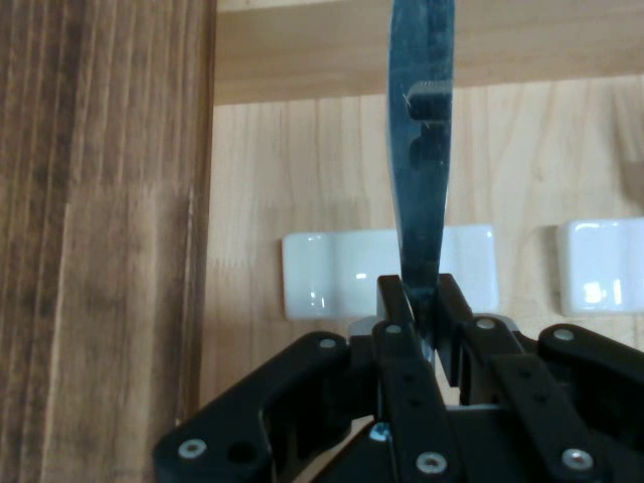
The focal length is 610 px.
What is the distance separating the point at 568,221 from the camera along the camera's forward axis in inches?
11.41

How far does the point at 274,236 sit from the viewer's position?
1.047ft

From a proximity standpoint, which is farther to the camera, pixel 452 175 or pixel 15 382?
pixel 452 175

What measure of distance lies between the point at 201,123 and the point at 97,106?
41mm

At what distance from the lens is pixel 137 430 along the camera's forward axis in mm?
203

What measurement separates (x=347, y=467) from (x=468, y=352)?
0.054 meters

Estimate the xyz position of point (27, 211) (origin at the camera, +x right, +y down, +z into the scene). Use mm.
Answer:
(-110, -11, 229)

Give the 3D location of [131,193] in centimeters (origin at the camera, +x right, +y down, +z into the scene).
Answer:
(-7.0, -1.7, 22.3)

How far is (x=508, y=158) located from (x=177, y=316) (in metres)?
0.188

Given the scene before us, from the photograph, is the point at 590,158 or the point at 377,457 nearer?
the point at 377,457

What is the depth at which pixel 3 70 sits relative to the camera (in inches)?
9.68

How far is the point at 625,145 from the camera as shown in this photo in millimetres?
303

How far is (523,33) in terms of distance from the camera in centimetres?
27.7

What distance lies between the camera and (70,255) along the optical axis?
0.728 ft

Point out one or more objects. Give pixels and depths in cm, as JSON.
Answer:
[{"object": "blade", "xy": [422, 181], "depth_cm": 17.5}]

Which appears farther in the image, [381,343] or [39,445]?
[39,445]

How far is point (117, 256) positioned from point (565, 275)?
0.652 ft

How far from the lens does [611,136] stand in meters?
0.305
